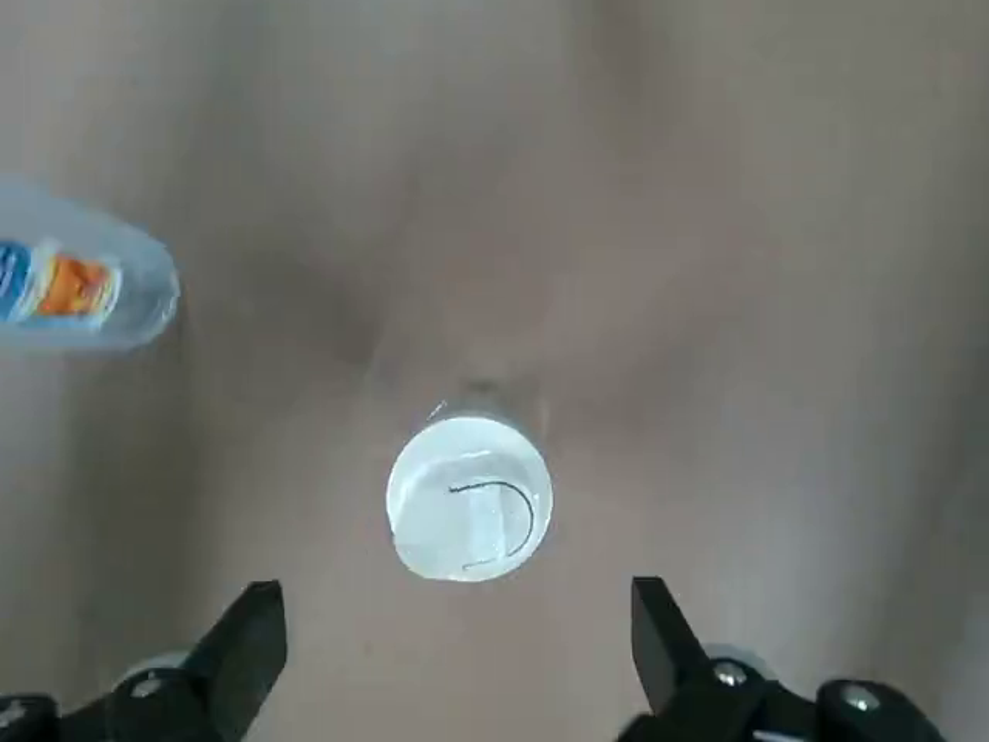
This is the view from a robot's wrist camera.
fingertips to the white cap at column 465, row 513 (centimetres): 3
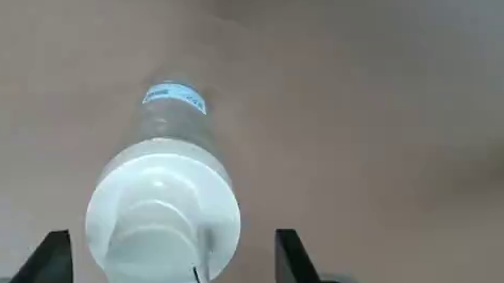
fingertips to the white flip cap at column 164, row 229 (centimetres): 4
